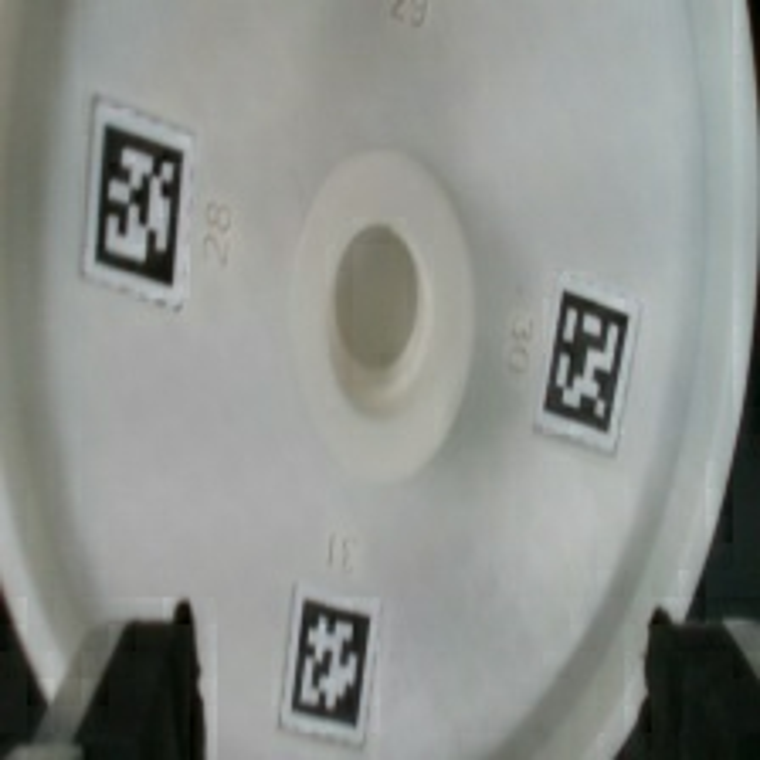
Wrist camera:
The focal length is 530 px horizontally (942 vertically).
gripper aperture needed for the white hollow stub?
About 43 millimetres.
What's the camera's distance to the disc?
About 145 millimetres.
In this picture, how far from the camera is the white hollow stub?
About 142 millimetres.
I'd like to know the distance between the white hollow stub at [385, 279] and the disc at [402, 347].
About 11 millimetres.
